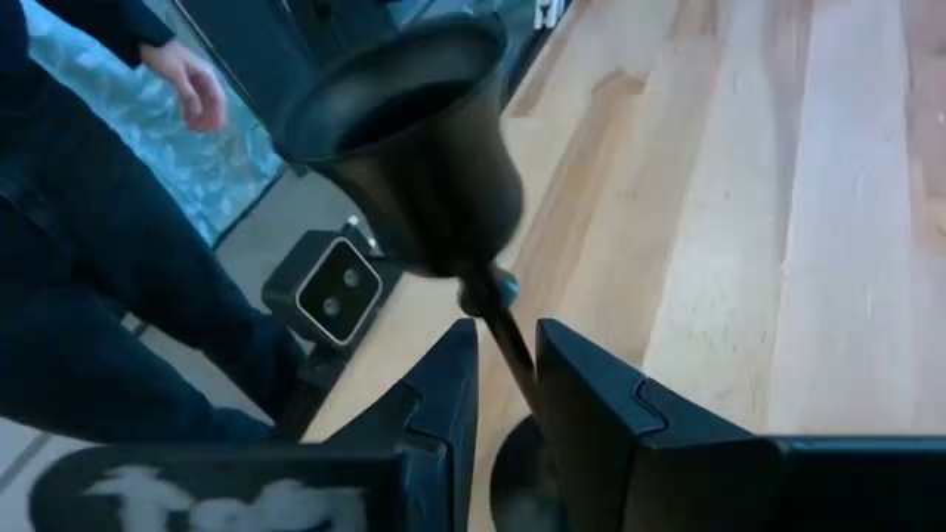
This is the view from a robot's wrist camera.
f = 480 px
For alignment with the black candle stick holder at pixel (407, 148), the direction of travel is left.
